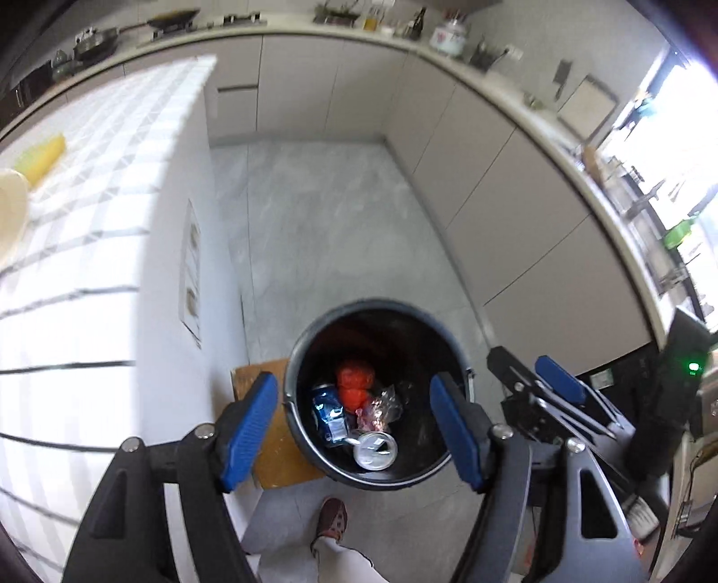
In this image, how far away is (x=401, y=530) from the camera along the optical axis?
0.739 metres

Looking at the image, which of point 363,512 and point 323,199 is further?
point 323,199

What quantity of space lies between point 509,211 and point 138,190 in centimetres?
109.5

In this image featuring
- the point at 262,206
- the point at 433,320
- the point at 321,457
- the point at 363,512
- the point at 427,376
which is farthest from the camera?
the point at 262,206

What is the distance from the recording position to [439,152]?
1.154 meters

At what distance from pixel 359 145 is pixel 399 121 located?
33.6cm

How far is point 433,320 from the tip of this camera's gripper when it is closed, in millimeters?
260

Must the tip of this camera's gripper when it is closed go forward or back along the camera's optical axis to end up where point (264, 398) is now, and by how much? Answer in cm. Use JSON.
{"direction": "back", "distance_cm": 3.1}

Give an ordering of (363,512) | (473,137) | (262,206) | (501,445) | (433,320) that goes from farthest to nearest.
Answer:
(262,206)
(473,137)
(363,512)
(433,320)
(501,445)

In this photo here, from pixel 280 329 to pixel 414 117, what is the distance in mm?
1327

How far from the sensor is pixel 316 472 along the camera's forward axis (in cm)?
45.7

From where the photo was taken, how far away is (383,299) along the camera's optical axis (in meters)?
0.357

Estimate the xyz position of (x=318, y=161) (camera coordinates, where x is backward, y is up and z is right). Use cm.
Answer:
(-145.0, 85.5, -18.6)

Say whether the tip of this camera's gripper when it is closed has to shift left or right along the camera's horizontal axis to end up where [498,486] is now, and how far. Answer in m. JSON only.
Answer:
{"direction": "right", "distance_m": 0.038}

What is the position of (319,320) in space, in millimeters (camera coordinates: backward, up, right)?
(-332, -18, -37)

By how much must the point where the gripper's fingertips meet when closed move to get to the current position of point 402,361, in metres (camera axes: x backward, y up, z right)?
(-0.320, -0.059, 0.089)

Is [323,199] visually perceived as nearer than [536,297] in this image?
No

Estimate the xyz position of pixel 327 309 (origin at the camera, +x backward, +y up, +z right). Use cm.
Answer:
(-106.1, -1.2, -8.7)

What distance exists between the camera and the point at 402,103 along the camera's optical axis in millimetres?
1289

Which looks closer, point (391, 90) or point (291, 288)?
point (291, 288)

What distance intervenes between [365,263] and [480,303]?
558mm

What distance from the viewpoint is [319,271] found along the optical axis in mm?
1128

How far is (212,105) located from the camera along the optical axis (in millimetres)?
404

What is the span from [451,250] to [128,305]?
1363 mm

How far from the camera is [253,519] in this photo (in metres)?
0.668

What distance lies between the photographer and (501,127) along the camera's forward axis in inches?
30.23
